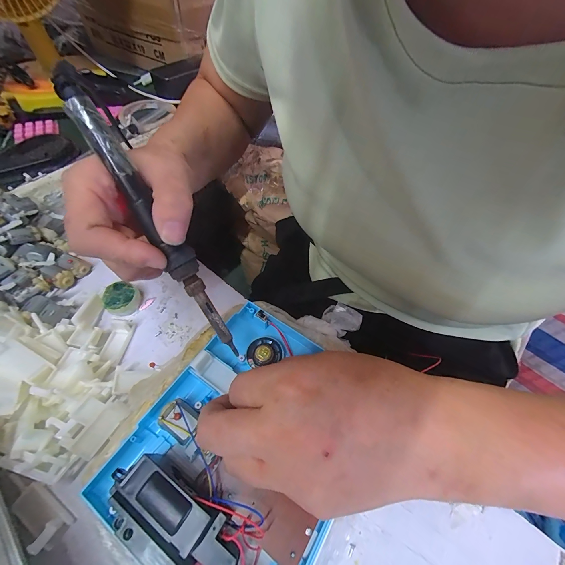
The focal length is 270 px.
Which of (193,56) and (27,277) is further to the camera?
(193,56)

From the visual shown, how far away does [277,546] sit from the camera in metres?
0.157

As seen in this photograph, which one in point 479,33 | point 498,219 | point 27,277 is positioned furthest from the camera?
point 27,277

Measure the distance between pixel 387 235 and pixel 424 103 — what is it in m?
0.083

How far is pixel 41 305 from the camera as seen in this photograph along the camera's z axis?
0.838 feet

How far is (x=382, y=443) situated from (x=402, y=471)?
1.8cm

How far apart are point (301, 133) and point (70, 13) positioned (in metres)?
0.775

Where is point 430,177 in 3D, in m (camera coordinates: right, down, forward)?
(0.091, -0.064, 0.165)

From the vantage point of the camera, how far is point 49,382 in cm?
21.0

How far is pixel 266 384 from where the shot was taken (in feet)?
0.465

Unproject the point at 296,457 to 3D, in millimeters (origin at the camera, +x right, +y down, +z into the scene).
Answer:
(7, 80, 124)

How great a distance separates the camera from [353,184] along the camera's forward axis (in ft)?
0.661

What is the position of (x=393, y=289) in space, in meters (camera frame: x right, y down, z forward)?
(0.096, 0.006, 0.235)

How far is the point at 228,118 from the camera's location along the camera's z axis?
0.319m

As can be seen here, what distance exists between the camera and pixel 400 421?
5.02 inches

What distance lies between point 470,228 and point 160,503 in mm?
230

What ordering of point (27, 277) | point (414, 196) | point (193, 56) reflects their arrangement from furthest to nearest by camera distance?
point (193, 56) > point (27, 277) > point (414, 196)

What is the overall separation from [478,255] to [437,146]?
0.229 ft

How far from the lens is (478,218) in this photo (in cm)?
15.9

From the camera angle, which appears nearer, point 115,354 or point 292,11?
point 292,11

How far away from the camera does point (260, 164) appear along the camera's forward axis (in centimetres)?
71.4

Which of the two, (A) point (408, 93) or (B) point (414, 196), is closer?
(A) point (408, 93)

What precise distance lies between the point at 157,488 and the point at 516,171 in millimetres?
250
